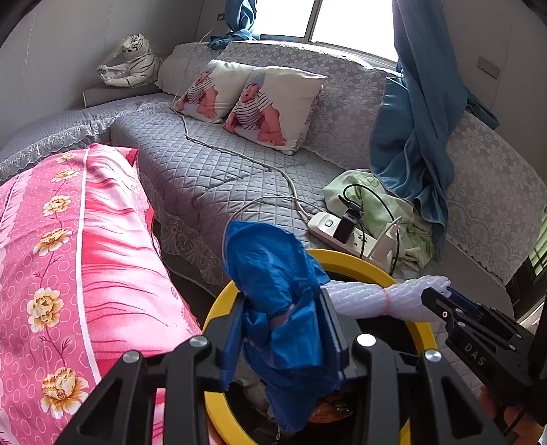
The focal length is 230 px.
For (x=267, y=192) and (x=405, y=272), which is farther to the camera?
(x=267, y=192)

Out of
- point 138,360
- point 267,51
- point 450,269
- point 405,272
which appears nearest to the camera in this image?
point 138,360

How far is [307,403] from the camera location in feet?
0.303

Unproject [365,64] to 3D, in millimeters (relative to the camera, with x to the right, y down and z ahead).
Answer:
(412, -744, 810)

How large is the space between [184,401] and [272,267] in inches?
3.02

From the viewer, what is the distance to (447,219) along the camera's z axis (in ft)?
1.737

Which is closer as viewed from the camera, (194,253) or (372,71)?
(194,253)

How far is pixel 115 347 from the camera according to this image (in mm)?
125

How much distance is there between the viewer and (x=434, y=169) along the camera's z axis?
571 millimetres

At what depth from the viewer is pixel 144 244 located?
26.8 cm

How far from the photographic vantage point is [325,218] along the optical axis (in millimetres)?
492

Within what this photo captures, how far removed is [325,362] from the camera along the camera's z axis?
8.1cm

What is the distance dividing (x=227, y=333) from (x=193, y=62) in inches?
73.34

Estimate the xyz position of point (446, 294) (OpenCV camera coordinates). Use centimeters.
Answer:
(17.6, 6.9, 17.5)

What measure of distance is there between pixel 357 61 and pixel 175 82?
136.6cm

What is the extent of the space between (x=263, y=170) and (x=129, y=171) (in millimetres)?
400

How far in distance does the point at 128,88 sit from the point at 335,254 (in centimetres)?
208.5

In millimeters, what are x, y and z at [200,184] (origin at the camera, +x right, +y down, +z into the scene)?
(-186, -98, 558)

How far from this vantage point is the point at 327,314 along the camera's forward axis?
0.093 metres

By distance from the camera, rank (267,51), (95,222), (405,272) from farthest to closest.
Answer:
(267,51) > (405,272) > (95,222)

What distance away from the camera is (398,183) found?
1.907ft

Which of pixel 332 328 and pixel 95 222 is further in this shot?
pixel 95 222

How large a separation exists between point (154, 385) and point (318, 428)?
1.063 feet
